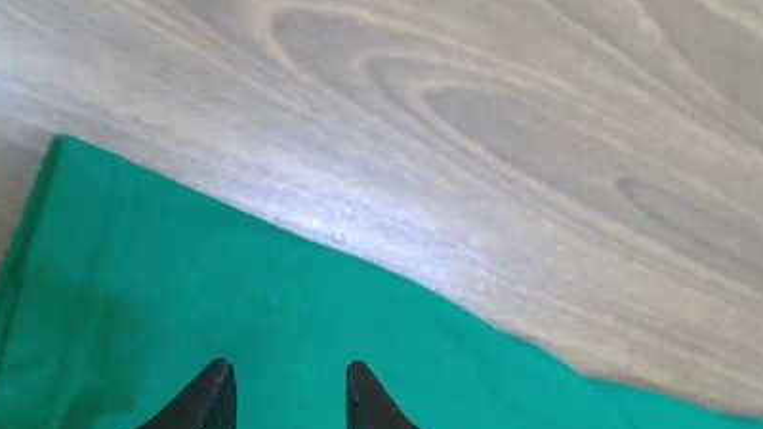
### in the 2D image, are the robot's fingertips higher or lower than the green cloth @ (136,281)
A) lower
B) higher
A

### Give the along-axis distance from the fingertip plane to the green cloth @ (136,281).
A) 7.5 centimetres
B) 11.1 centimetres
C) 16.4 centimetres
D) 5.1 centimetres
D

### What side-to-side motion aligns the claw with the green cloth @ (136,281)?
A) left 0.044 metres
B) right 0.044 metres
A

